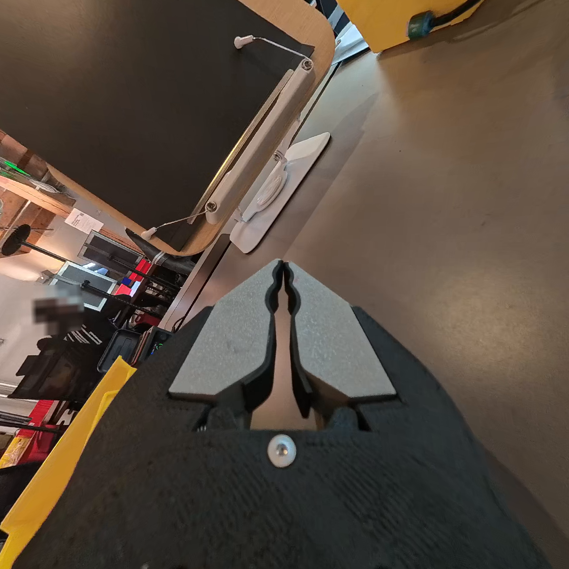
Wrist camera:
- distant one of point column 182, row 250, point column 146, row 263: Point column 146, row 263.
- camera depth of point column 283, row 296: 24.7 centimetres.
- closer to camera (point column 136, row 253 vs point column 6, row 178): Point column 136, row 253.
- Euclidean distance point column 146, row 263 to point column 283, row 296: 221.1 centimetres.
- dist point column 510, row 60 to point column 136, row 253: 182.2 centimetres.
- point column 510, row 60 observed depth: 17.4 centimetres.
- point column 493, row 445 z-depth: 9.0 centimetres.
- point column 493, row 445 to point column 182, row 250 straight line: 30.2 centimetres.
